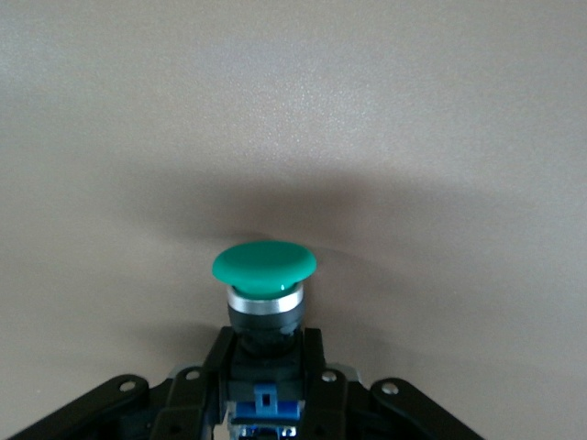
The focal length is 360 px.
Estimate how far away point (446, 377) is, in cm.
16.0
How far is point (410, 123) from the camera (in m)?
0.143
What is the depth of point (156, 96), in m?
0.151
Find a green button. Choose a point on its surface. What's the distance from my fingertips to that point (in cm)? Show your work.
Where the fingertips would meet: pixel (272, 350), depth ≈ 16.4 cm
Green button: pixel (263, 269), depth ≈ 12.4 cm
Ahead = object depth − fingertip depth = 12.4 − 16.4 = -4.0 cm
Right of the fingertips ≈ 0.0 cm
Down from the fingertips ≈ -4.3 cm
Total distance = √(ahead² + right² + down²) = √((-4.0)² + 0.0² + (-4.3)²) = 5.9 cm
